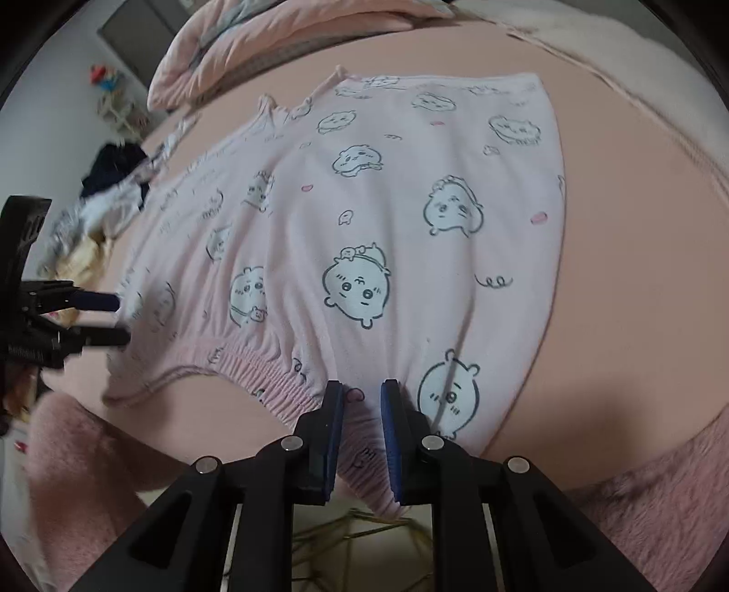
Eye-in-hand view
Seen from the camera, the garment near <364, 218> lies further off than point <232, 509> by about 10.9cm.
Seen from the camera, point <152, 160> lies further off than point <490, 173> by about 31.5cm.
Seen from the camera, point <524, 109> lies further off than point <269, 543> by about 14.2cm.
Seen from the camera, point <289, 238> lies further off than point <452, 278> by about 4.0cm.
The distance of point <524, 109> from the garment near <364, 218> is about 20.3cm.
